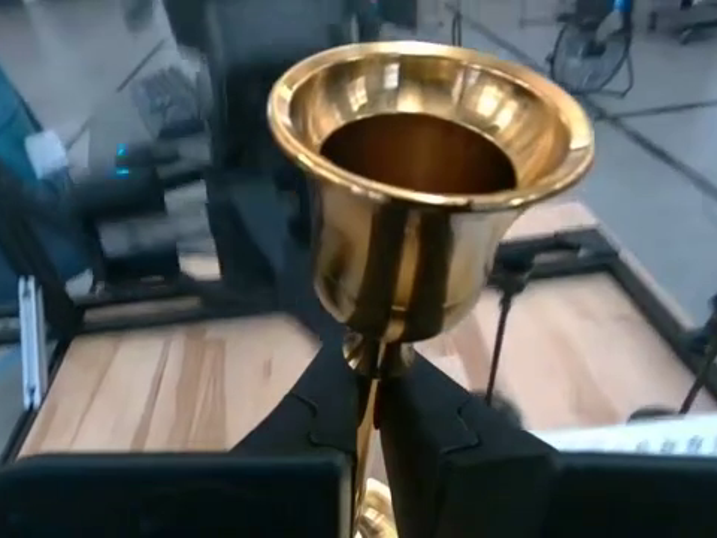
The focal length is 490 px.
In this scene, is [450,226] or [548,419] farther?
[548,419]

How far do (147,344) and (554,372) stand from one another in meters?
0.491

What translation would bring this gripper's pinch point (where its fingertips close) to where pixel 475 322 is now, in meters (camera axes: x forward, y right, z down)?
(0.496, 0.140, 0.046)

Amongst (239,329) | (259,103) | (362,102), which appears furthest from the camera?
(239,329)

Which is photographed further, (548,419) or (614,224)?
(614,224)

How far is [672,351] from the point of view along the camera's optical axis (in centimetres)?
54.0

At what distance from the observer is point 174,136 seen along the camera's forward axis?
0.956 m

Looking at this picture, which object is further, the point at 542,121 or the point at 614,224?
the point at 614,224

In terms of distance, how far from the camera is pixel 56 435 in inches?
20.07

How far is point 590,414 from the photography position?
1.605 feet

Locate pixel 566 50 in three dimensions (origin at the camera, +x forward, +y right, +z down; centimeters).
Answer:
(328.5, 136.0, -143.7)

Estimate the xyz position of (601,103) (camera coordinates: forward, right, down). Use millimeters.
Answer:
(3118, 1496, -1023)

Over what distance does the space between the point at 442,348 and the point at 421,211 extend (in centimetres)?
53.1

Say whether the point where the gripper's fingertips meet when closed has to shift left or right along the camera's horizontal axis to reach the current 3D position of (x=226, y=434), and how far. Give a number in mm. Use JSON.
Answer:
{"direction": "left", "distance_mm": 142}

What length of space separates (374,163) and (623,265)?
647mm

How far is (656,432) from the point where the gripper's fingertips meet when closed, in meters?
0.281

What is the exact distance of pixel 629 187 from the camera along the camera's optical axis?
7.825 ft

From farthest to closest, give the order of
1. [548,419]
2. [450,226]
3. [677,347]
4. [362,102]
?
[677,347]
[548,419]
[362,102]
[450,226]

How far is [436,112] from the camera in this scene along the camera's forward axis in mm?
89

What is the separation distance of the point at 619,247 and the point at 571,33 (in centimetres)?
317.7

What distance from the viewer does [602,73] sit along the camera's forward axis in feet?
10.849

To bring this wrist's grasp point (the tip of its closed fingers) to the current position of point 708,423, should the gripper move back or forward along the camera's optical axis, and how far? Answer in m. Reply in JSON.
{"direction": "forward", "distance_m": 0.202}

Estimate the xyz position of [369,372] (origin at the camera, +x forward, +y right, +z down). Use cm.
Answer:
(8.7, 0.2, 1.9)

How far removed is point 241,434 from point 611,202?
7.417ft

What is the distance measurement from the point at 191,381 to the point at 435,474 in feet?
1.798

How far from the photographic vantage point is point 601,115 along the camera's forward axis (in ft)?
9.798

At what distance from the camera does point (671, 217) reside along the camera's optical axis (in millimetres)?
2185
